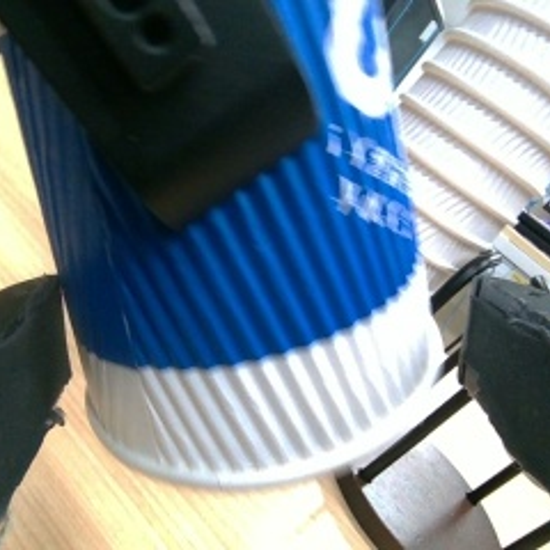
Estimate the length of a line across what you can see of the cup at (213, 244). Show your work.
True span ≈ 5.1 cm
Edge pixels: (60, 272), (408, 210)
Span in pixels = √((408 - 60)² + (272 - 210)²) = 353 px
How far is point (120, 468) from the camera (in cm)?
18.3
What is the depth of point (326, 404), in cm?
6.9
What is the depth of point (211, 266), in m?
0.06
